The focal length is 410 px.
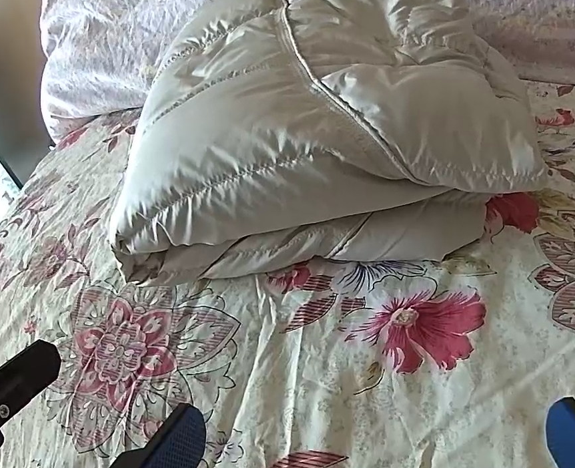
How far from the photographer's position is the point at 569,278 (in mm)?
186

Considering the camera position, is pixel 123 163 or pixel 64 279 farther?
pixel 123 163

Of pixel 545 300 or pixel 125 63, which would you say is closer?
pixel 545 300

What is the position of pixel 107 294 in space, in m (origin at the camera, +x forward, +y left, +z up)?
(0.293, 0.140, -0.041)

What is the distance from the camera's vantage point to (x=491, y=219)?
23.2cm

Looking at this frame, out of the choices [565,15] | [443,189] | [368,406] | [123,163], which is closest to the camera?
[368,406]

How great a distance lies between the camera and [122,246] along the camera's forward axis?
0.250m

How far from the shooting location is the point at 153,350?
0.242 meters

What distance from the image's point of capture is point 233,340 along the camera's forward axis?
22.7 cm

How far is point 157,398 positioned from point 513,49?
45.0 cm

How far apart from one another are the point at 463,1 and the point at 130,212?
284 mm

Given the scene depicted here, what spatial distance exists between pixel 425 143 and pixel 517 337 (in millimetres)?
107

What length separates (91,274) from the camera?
0.320m

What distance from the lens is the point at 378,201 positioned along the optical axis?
0.211 meters

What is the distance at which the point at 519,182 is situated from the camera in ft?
0.638

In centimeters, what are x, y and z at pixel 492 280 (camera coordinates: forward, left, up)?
(20.1, -11.0, -2.3)

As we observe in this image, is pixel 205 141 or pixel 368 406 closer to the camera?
pixel 368 406

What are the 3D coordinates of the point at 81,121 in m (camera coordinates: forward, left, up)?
(0.637, 0.367, 0.202)

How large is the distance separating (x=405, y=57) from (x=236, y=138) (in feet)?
0.387

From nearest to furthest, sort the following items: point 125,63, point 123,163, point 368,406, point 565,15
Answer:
point 368,406 → point 565,15 → point 123,163 → point 125,63

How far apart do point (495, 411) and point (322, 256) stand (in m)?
0.131

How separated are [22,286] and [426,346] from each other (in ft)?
1.240

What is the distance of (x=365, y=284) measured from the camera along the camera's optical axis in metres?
0.227
